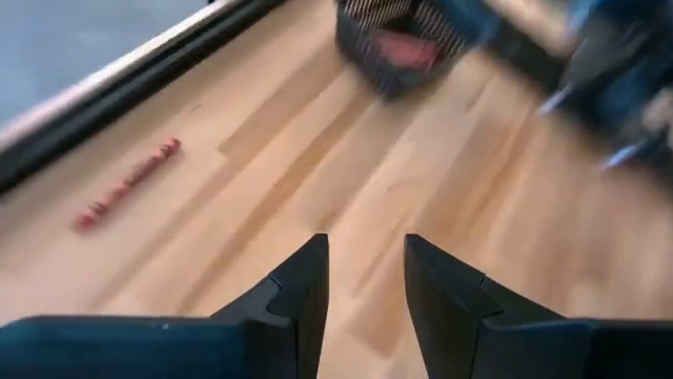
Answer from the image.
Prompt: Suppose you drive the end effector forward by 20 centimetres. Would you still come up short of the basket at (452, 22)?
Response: yes

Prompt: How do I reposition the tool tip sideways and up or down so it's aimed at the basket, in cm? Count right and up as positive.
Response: +12, +11

